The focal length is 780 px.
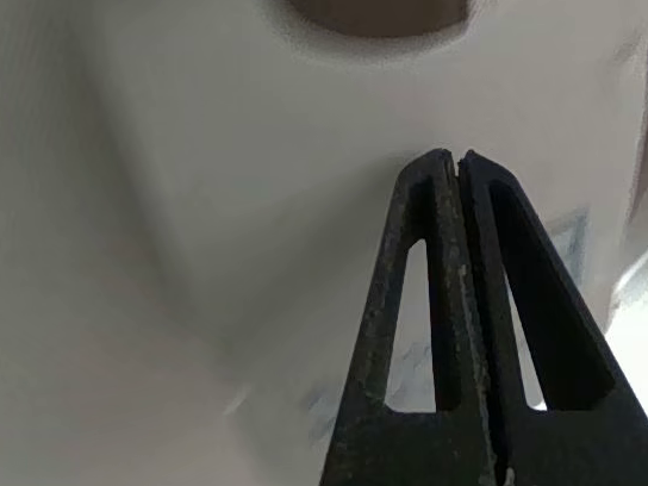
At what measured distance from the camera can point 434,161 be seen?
0.13m

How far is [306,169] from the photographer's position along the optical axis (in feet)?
0.42

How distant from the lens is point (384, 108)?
0.13 m

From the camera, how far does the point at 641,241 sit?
4.396 ft

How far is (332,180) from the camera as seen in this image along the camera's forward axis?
13.1cm

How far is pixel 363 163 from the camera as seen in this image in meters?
0.13
